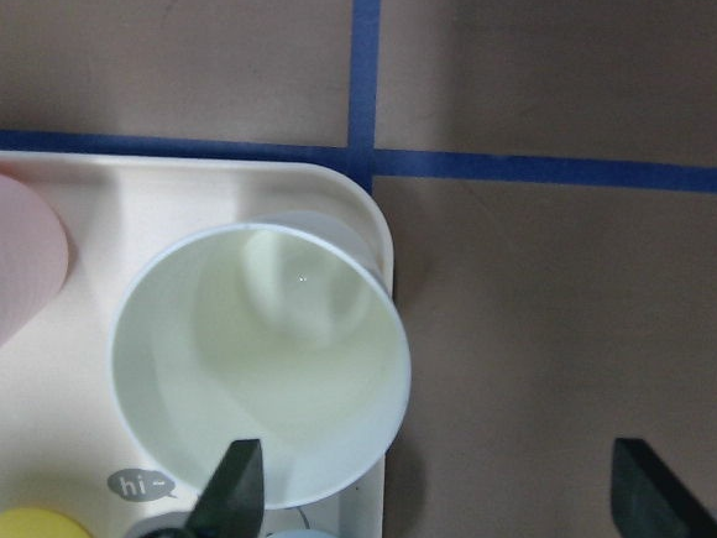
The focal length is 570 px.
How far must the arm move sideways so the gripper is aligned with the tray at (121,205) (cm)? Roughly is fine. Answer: 12 centimeters left to line up with the tray at (121,205).
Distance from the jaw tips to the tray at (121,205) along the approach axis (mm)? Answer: Still 63 millimeters.
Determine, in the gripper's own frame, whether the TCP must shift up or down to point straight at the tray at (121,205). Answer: To aim directly at the tray at (121,205), the end effector must shift, in its own frame, up.
